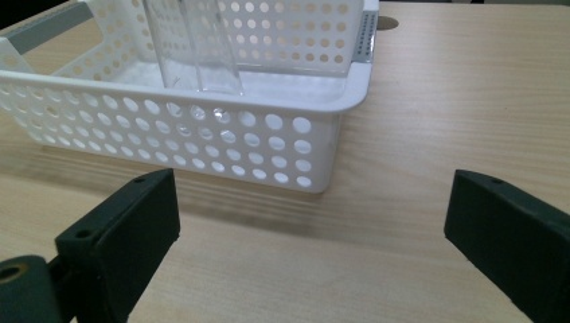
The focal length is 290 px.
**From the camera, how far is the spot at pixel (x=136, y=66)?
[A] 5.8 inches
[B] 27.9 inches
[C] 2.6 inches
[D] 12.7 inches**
D

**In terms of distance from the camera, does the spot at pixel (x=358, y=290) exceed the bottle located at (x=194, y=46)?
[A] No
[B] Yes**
A

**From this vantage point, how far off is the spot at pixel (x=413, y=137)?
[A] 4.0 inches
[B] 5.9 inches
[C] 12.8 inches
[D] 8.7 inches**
D

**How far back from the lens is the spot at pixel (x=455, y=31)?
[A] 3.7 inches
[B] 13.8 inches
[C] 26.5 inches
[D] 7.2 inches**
B

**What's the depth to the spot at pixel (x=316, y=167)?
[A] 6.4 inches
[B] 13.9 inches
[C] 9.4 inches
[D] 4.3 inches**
A

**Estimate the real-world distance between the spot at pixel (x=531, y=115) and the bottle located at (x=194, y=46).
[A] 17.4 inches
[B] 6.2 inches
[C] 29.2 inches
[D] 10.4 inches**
D

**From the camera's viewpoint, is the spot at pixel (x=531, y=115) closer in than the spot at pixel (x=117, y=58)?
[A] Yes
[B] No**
A

